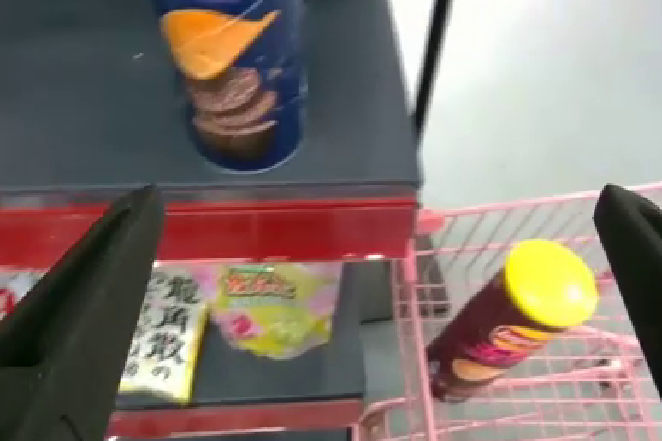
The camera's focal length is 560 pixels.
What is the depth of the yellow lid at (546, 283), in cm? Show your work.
Real size ≈ 6.5 cm
Opposite edges: (507, 283), (594, 283)
Apparent size = 594 − 507 = 87 px
Distance from the camera = focal length × real size ÷ apparent size = 560 × 6.5 ÷ 87 = 41.8 cm
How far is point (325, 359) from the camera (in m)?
0.67
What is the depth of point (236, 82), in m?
0.24
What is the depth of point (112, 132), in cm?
31.4
